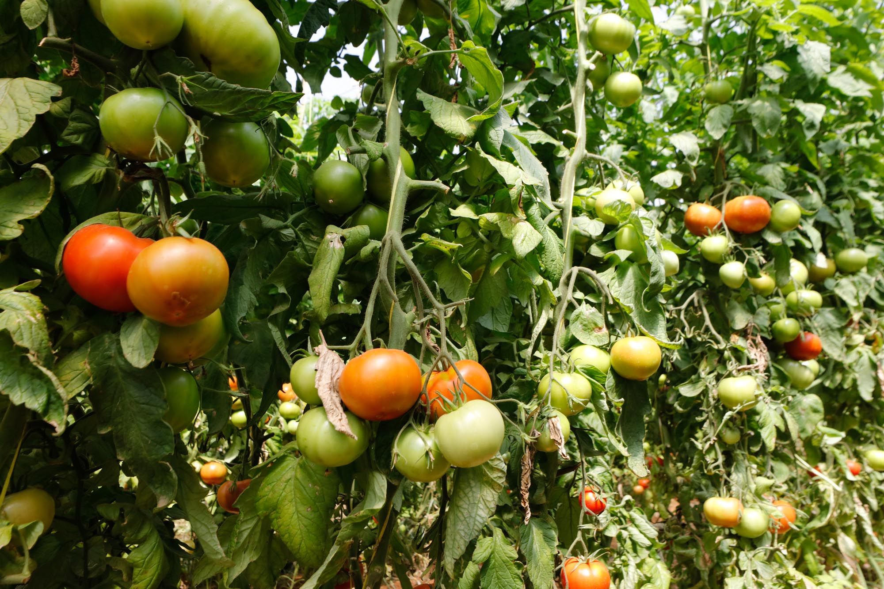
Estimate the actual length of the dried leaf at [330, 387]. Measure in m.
About 0.081 m.
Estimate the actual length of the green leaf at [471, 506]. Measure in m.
About 0.118 m.
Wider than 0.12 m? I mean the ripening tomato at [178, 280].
No.
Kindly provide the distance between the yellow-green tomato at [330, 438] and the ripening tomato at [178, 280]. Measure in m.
About 0.182 m.
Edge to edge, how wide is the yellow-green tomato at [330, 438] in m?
About 0.061 m.
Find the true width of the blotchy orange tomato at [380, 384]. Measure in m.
About 0.068 m.
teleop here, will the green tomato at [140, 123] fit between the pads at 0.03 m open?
No.
